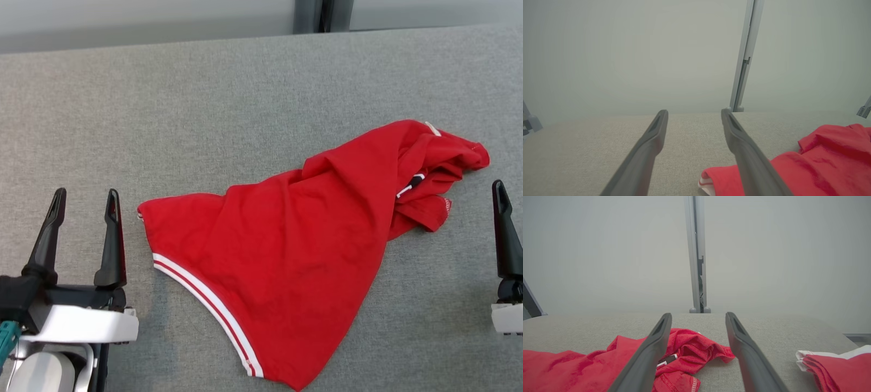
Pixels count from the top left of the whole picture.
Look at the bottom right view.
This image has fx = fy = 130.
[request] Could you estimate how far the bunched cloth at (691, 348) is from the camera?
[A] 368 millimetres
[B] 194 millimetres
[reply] [B]
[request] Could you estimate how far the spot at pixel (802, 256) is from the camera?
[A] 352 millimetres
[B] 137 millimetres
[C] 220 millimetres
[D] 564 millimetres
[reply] [D]
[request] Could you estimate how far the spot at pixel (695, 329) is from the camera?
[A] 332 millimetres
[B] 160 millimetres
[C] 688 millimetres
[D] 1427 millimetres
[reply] [A]
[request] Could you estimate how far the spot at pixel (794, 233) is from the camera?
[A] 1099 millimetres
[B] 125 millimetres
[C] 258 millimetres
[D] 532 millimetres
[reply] [D]
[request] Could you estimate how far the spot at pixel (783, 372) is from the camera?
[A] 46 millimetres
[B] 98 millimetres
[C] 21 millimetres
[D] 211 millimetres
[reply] [D]
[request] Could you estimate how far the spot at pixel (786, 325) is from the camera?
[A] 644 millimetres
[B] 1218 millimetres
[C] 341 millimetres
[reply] [C]
